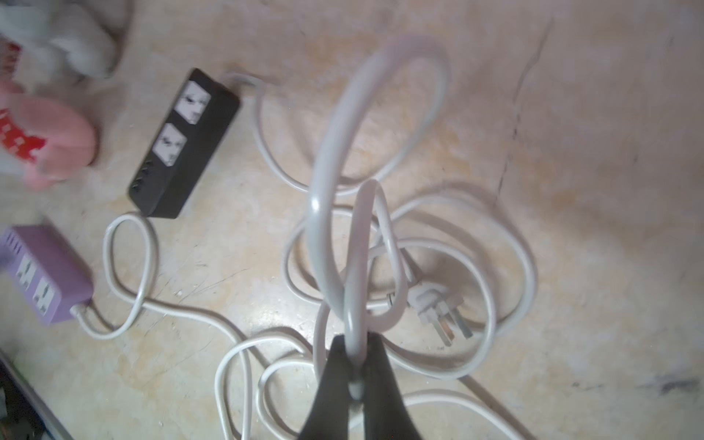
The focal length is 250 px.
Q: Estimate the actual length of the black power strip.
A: 6.2 inches.
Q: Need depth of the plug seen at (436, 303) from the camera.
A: It's about 7.7 inches away.
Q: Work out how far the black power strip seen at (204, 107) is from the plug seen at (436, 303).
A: Straight line: 11.2 inches.
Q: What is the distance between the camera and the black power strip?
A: 10.1 inches or so.
